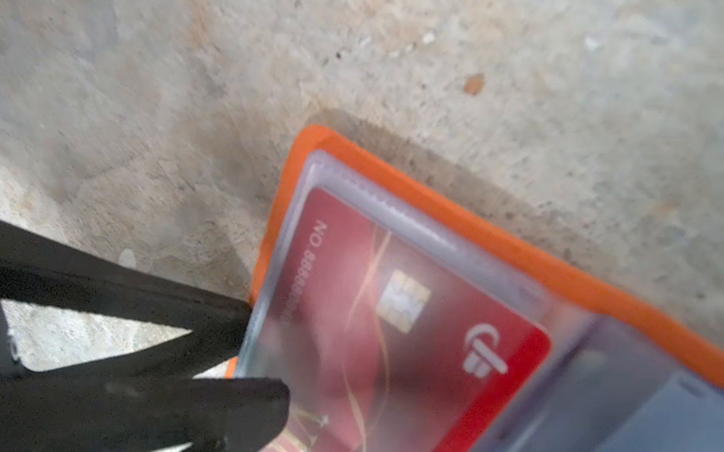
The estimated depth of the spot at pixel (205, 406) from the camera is 7.1 centimeters.
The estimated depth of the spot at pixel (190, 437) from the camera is 6.8 centimeters.
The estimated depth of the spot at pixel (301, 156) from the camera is 9.9 centimeters.
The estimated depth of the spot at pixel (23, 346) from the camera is 17.6 centimeters.
